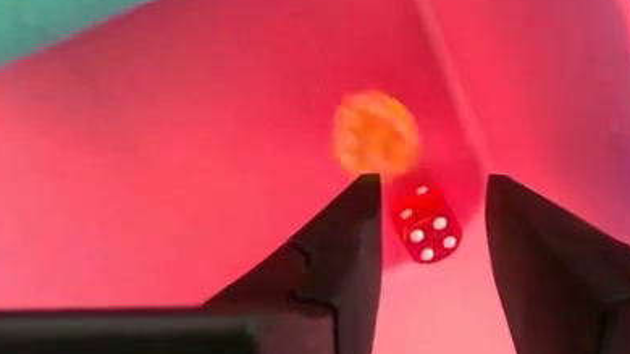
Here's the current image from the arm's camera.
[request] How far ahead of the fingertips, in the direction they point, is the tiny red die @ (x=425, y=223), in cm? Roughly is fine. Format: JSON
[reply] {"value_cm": 1}
